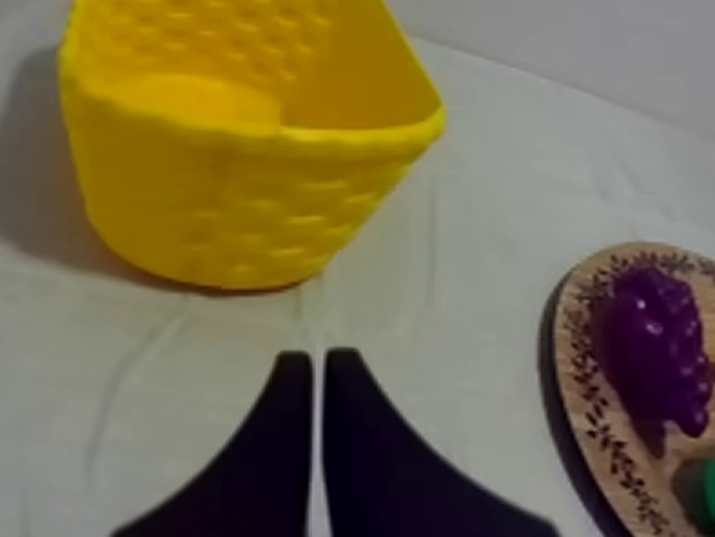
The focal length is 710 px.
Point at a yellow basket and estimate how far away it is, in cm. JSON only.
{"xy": [225, 171], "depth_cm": 30.6}
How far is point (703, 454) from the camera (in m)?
0.38
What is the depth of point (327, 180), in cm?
32.4
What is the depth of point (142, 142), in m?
0.29
